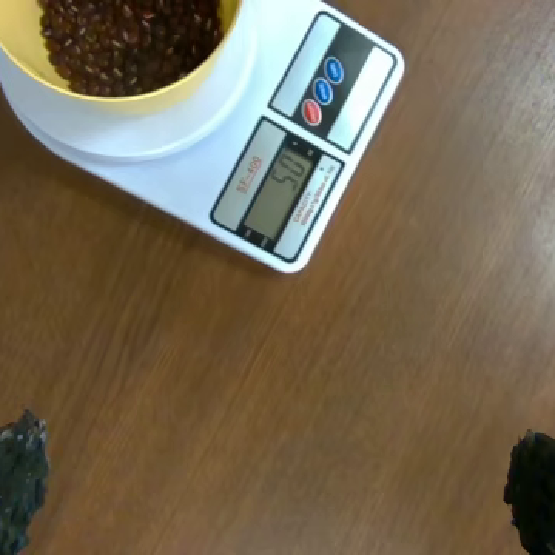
**Question:** Which direction and how far sideways to align the fingertips with the scale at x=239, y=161?
A. right: 3 cm B. left: 3 cm
**Answer:** B

**Question:** Would you say the end effector should go up or down, in its camera view, to point directly at the yellow scoop?
A. down B. up
**Answer:** B

**Question:** Do I correct left or right to get aligned with the yellow scoop?
A. right B. left
**Answer:** B

